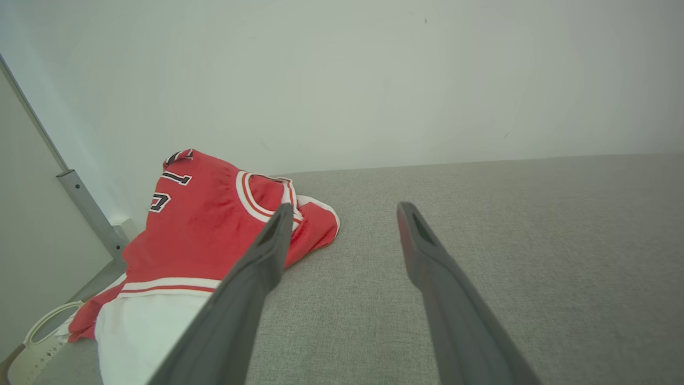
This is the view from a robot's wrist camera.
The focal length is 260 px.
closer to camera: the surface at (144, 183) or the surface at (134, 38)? Pretty sure it's the surface at (134, 38).
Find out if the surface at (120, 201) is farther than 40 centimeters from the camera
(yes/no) yes
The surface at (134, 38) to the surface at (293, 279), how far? 73.4 centimeters or so.
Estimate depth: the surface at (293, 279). Maybe 26.4 centimeters.
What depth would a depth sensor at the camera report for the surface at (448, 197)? Looks like 34.6 centimeters.
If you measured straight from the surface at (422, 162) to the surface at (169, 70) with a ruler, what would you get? That's roughly 66.4 centimeters.
